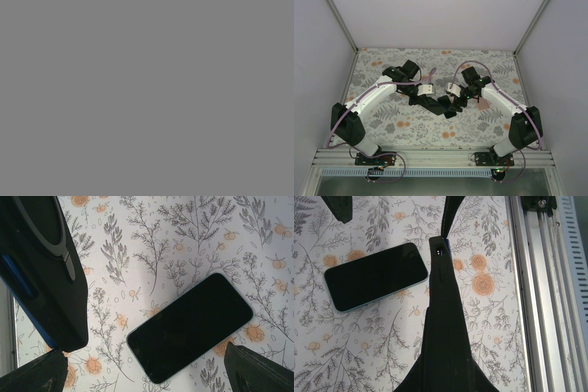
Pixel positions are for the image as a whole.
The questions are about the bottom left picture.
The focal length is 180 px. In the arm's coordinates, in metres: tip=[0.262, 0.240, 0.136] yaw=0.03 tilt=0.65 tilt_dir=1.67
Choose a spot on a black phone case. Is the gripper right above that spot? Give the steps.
Black phone case: at (33, 269)
Where the gripper would land: (156, 344)
Gap right in the image ≈ -0.041 m
Gap up in the image ≈ 0.037 m
Image right, in the arm's axes = (cos(yaw), sin(yaw)) = (cos(0.03), sin(0.03)) = (1.000, 0.030)
Image up, in the arm's axes = (-sin(yaw), cos(yaw)) = (-0.030, 1.000)
Move = gap right × image right + gap up × image up = -0.041 × (1.000, 0.030) + 0.037 × (-0.030, 1.000) = (-0.042, 0.036) m
New position = tip + move = (0.262, 0.240) + (-0.042, 0.036) = (0.220, 0.276) m
Distance to move = √((-0.042)² + 0.036²) = 0.055 m
Lined up (within 0.02 m)? 0.055 ≥ 0.02, so no
